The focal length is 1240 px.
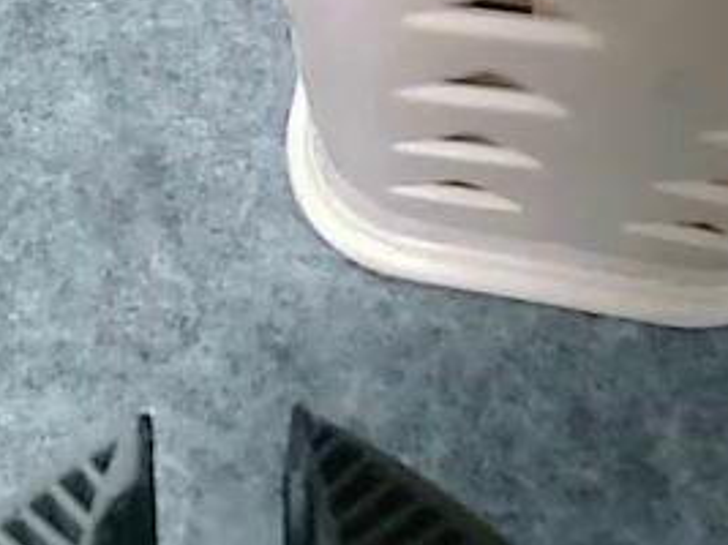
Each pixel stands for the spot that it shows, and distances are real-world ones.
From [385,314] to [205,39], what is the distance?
4.1 centimetres

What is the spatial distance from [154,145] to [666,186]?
0.065 metres

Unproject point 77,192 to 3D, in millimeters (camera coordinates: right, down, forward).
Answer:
(-35, -10, 150)

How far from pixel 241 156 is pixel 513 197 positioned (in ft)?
0.130

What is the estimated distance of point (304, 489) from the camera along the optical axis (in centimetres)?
11.3

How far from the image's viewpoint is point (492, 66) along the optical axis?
0.314 ft

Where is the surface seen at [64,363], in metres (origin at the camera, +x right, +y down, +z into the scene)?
(-0.036, 0.011, 0.147)

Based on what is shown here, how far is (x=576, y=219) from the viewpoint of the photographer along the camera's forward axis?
0.426 ft

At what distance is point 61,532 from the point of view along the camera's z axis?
10.2 centimetres

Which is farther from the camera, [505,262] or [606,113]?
[505,262]

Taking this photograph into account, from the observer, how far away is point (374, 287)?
15.0cm

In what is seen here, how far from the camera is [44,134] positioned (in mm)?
151

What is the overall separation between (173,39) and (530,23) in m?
0.076

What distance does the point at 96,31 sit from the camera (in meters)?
0.153

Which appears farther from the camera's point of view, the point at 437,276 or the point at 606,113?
the point at 437,276

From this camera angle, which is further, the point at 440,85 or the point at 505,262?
the point at 505,262

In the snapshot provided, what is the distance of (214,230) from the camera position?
15.0 centimetres

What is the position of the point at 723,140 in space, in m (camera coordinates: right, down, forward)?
(0.029, -0.011, 0.104)

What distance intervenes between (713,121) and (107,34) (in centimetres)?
8.2

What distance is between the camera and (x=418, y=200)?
0.132 meters
